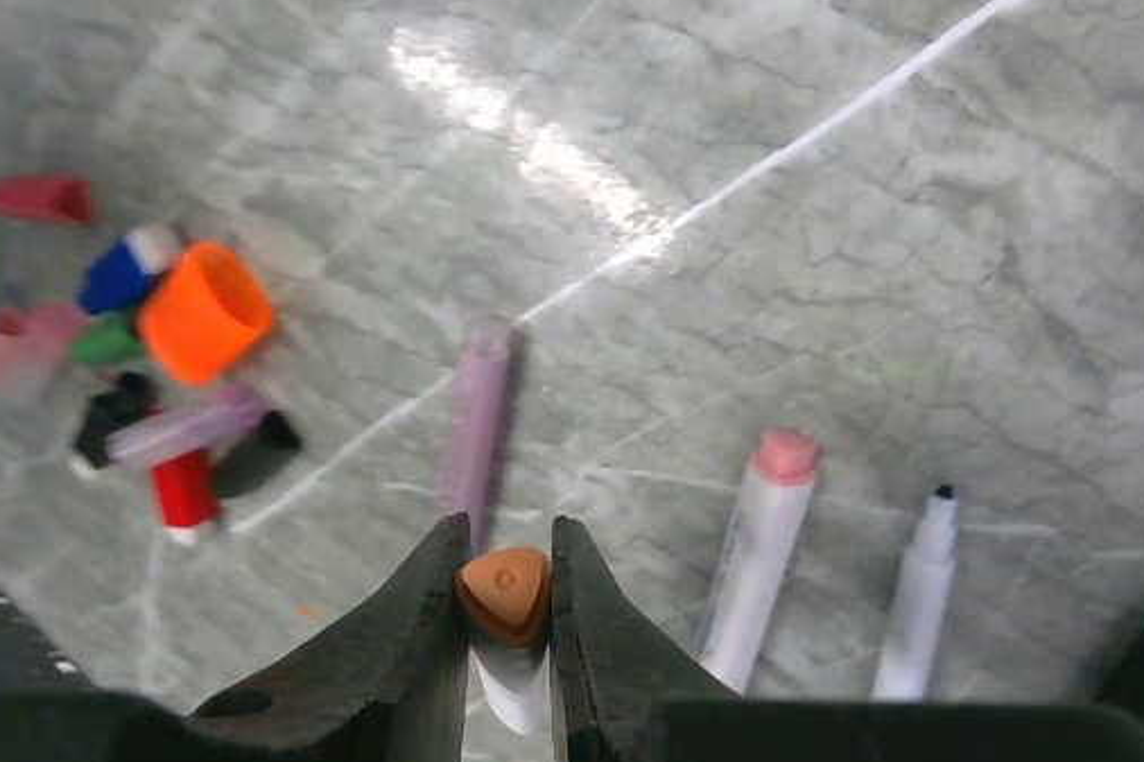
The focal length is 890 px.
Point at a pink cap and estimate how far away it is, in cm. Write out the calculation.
Location: (783, 457)
Edge pixels: (754, 457), (815, 457)
Span in the image = 815 - 754 = 61 px
Actual span ≈ 1.1 cm
Distance from the camera = focal length * actual span / span in the image = 890 * 1.1 / 61 = 16.0 cm
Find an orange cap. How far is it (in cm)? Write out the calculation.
Location: (211, 310)
Edge pixels: (159, 360), (247, 272)
Span in the image = sqrt((247 - 159)^2 + (360 - 272)^2) = 124 px
Actual span ≈ 3.3 cm
Distance from the camera = focal length * actual span / span in the image = 890 * 3.3 / 124 = 23.7 cm
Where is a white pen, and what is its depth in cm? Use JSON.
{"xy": [923, 582], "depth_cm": 16.7}
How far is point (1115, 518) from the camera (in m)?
0.155
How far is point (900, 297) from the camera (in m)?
0.159
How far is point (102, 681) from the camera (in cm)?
32.7
